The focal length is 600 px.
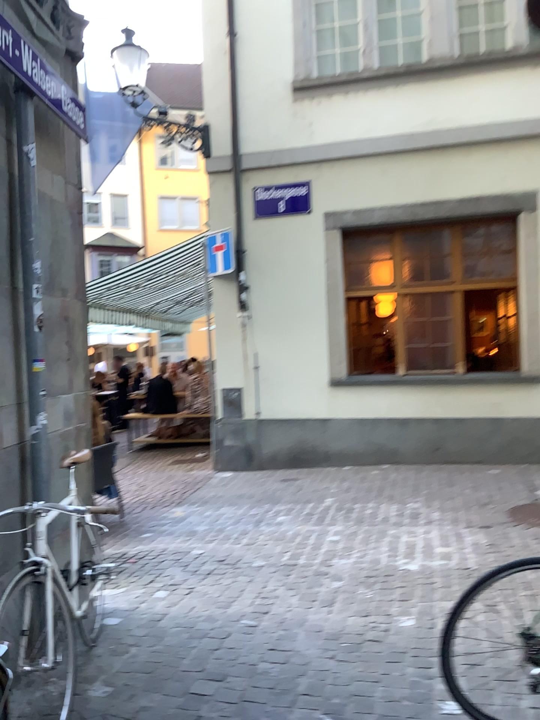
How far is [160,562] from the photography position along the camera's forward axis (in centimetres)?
424

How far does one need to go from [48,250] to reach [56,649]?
74.1 inches

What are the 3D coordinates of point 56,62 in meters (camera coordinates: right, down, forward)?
(-1.16, -1.59, 3.27)

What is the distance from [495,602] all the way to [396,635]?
0.66 meters

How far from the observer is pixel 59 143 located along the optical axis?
3211mm

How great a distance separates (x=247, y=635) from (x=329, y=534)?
1841 mm

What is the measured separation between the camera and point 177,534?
196 inches

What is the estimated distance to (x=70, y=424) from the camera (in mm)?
3184

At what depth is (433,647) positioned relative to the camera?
280 cm

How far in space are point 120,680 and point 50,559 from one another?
2.48 feet

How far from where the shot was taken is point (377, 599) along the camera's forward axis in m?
3.36

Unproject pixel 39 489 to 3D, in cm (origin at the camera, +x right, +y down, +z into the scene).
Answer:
(-109, 65, 283)

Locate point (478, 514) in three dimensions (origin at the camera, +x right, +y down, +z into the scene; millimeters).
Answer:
(1737, 1349, 4965)

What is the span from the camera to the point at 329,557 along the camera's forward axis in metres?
4.17

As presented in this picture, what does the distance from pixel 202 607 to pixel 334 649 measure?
0.88 m

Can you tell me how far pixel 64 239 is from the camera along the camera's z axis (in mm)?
3266

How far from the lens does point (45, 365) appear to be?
3053mm
